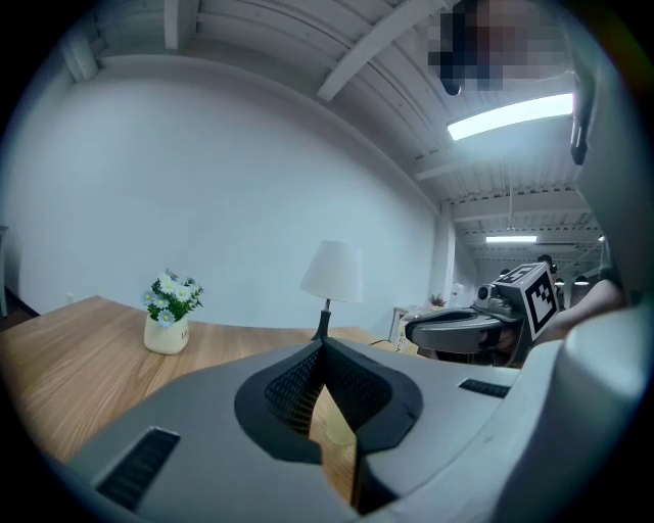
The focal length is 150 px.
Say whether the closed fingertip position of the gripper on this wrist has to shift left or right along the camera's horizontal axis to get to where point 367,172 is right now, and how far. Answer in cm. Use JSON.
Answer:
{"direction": "right", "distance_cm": 36.6}

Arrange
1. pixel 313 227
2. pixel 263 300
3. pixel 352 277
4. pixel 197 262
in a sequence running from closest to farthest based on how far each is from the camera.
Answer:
pixel 352 277 < pixel 197 262 < pixel 263 300 < pixel 313 227

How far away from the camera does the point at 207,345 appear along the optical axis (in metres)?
0.297

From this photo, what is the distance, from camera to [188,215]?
66.6 centimetres

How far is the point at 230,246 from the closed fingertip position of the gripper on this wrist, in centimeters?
89.1

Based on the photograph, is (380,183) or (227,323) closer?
(227,323)

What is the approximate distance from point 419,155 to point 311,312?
2023mm

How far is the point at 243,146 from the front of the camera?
79.7 centimetres

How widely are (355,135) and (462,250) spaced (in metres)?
3.571

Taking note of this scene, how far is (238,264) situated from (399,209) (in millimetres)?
1573

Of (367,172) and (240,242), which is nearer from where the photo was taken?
(240,242)

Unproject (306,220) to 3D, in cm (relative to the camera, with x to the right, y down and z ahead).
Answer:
(-14.0, -26.0, 101.9)

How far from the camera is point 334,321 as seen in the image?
113.6 centimetres

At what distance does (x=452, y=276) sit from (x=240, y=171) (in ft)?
9.768

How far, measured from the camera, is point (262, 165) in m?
0.864

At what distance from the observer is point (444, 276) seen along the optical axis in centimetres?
192.5

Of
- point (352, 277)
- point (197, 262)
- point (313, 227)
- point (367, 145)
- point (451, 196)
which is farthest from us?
point (451, 196)

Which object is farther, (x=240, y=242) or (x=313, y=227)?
(x=313, y=227)

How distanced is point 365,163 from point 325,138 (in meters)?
0.436

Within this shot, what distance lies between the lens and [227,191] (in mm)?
775

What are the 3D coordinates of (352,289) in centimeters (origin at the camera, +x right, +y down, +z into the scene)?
(6.0, 7.5, 36.1)

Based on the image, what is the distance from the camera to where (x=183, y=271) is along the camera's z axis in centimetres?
65.3

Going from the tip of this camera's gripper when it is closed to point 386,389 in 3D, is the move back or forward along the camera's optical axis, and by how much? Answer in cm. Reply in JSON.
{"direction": "back", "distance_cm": 5.6}

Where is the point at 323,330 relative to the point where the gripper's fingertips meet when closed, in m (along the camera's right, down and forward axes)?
(-0.018, 0.169, 0.339)

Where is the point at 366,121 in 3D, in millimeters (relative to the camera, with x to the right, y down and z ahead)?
(371, -1292, 1136)

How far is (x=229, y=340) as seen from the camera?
35.7cm

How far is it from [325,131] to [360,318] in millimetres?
1614
